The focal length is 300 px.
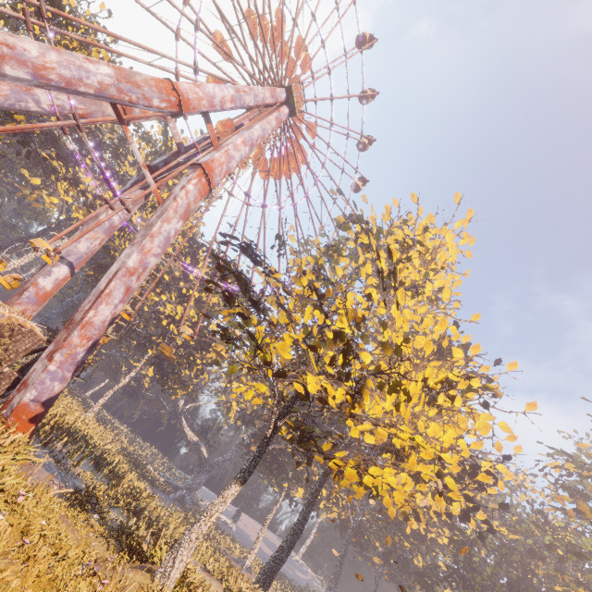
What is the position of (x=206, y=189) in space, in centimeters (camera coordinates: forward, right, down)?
(1845, -556, -666)

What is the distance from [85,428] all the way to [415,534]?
48.1 meters

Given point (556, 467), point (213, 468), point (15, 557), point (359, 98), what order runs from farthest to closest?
point (213, 468) > point (556, 467) > point (359, 98) > point (15, 557)

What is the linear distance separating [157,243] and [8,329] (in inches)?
297

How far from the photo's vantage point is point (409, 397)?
8289 millimetres

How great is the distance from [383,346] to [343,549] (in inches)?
1886

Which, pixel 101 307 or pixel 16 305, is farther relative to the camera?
pixel 16 305

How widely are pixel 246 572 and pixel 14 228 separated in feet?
238

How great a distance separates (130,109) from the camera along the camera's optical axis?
755 inches

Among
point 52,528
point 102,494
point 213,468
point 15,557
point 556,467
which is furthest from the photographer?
point 213,468

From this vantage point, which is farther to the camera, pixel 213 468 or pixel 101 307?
pixel 213 468

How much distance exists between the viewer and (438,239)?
15.2m

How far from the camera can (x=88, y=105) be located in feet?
57.5

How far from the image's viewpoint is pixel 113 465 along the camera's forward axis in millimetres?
26359

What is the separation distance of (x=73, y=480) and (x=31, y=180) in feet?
138

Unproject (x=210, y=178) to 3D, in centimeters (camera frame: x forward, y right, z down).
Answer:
(1827, -528, -722)

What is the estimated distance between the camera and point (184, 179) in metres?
17.8

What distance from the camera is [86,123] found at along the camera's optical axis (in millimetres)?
14906

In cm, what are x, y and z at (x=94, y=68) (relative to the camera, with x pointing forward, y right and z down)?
(1238, -842, -950)

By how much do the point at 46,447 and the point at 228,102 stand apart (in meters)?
23.6

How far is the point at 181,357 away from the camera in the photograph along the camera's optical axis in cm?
4094

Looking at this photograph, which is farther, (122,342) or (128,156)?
(128,156)

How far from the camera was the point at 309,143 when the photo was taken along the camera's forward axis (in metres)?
29.8
